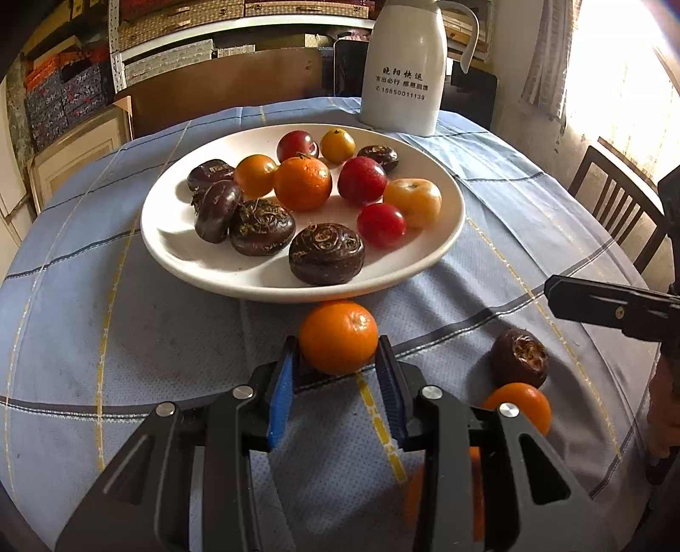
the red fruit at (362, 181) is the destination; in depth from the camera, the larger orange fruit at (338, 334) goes farther
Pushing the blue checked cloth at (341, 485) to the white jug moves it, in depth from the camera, farther
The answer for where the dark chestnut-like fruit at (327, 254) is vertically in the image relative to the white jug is down.
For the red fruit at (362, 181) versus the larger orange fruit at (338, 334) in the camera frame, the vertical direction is up.
